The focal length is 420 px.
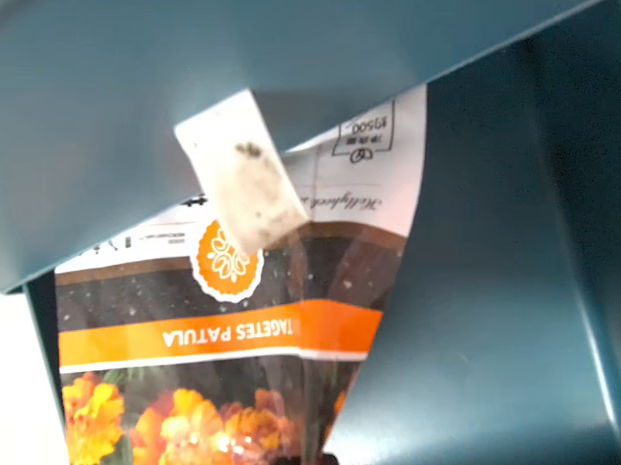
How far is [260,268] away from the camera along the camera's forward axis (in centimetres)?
10.3

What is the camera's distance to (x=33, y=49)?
43 millimetres

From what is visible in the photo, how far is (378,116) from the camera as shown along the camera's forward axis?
0.105 metres

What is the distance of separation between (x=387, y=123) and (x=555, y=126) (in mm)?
90

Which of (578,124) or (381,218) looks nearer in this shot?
(381,218)

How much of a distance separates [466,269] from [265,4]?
142 mm

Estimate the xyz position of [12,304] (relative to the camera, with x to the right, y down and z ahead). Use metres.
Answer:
(-0.153, 0.035, 0.208)

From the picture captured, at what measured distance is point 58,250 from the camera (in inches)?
3.86

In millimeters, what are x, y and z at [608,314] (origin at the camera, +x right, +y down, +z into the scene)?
(108, 28, 154)

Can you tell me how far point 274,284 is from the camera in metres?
0.102

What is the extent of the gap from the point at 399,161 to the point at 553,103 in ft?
0.289

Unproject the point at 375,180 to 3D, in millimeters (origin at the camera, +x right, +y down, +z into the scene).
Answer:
(16, -12, 103)

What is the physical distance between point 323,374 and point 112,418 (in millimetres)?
55

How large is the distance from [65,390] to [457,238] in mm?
144

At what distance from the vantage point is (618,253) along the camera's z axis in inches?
5.52

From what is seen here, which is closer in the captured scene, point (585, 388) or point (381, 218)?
point (381, 218)

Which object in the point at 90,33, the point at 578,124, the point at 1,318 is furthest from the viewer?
the point at 1,318

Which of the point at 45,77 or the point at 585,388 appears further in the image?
the point at 585,388

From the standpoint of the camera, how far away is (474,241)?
170 millimetres

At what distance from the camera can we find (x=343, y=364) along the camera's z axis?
0.096 metres

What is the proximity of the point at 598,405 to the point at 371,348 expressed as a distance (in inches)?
3.43

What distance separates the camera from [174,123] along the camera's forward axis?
0.063 metres

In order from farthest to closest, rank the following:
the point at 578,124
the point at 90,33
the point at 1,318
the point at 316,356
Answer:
the point at 1,318 → the point at 578,124 → the point at 316,356 → the point at 90,33
